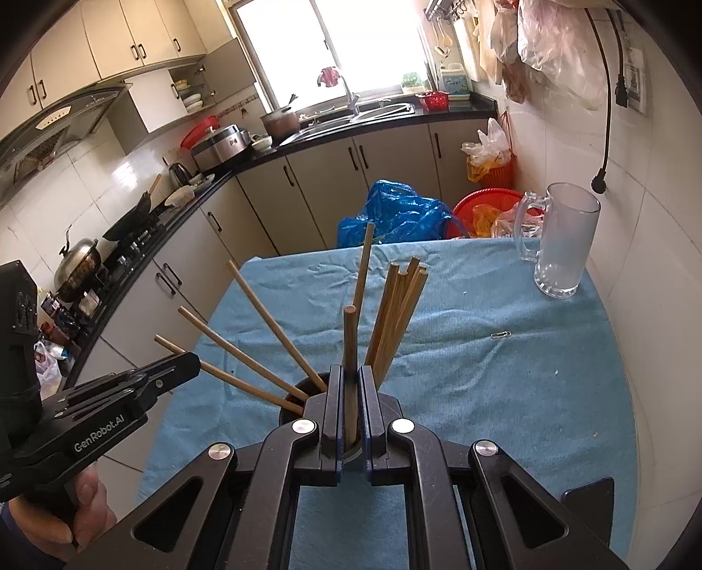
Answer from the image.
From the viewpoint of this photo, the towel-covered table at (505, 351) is 0.29 meters away.
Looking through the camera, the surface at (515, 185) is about 0.89 meters away.
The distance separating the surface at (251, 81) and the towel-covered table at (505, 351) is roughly 2.05 meters.
